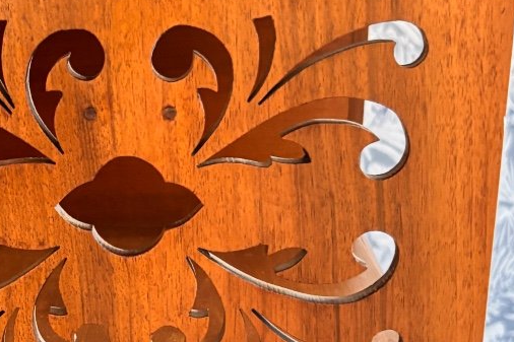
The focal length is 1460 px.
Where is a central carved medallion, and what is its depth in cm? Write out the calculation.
Position in the image: (128, 206)
Edge pixels: (58, 207), (201, 205)
Apparent size = √((201 − 58)² + (207 − 205)²) = 143 px
Physical size ≈ 5.5 cm
Depth = focal length × physical size ÷ apparent size = 1460 × 5.5 ÷ 143 = 56.2 cm
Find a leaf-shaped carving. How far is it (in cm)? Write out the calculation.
Position in the image: (295, 121)
Edge pixels: (201, 162), (399, 121)
Apparent size = √((399 − 201)² + (162 − 121)²) = 202 px
Physical size ≈ 7.6 cm
Depth = focal length × physical size ÷ apparent size = 1460 × 7.6 ÷ 202 = 54.9 cm
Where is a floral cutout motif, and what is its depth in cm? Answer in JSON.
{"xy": [133, 193], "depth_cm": 56.1}
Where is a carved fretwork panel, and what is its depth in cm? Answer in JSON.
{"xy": [134, 159], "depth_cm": 55.0}
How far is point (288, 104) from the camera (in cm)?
54.2
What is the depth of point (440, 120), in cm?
54.1
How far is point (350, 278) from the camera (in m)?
0.556
